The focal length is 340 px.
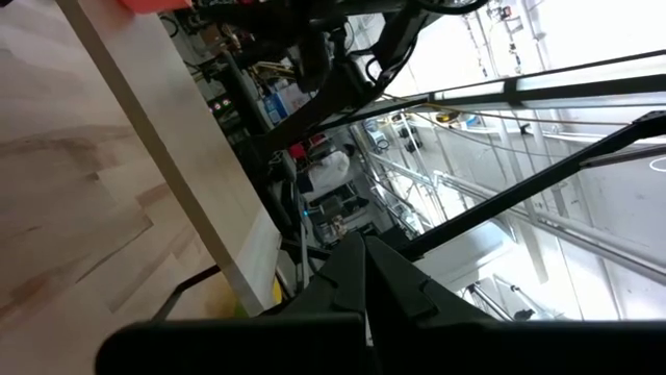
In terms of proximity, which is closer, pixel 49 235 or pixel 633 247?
pixel 49 235

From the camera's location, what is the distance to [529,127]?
318.7cm

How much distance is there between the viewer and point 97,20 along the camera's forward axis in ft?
0.765

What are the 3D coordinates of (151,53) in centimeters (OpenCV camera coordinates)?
(-17.1, -12.7, 30.9)

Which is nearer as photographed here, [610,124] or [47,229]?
[47,229]

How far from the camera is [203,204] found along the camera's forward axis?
0.825 ft

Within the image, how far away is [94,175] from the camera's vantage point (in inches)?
15.66

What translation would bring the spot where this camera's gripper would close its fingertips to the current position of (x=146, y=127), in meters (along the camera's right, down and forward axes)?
(-0.143, -0.063, 0.124)

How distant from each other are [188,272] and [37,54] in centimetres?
32.8

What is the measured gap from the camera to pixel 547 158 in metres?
3.105

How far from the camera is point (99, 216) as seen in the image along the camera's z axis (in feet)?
1.220

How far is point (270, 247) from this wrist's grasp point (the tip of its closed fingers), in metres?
0.282

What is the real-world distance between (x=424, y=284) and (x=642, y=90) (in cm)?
278.3

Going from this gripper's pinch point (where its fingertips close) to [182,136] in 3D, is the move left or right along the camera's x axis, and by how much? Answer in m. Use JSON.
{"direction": "left", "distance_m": 0.138}

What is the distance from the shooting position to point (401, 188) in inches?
172.21

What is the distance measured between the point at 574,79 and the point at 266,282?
279.9 centimetres

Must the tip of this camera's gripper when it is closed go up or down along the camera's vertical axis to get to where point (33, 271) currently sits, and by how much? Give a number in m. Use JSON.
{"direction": "down", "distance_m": 0.044}

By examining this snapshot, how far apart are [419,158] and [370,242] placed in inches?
167.90

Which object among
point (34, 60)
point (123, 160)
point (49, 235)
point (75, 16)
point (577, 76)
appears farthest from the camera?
point (577, 76)

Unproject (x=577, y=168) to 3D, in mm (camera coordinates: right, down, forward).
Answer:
(488, -46, 676)

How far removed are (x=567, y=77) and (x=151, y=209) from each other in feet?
9.168

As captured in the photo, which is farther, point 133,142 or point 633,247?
point 633,247

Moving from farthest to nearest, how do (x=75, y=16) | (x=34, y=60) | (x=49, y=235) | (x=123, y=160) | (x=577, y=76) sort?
(x=577, y=76) > (x=123, y=160) > (x=34, y=60) > (x=49, y=235) > (x=75, y=16)

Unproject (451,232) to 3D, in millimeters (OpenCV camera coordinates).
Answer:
(283, 102, 827)

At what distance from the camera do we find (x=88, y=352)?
268mm

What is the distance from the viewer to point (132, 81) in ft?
0.784

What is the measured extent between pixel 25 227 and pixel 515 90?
2.997 meters
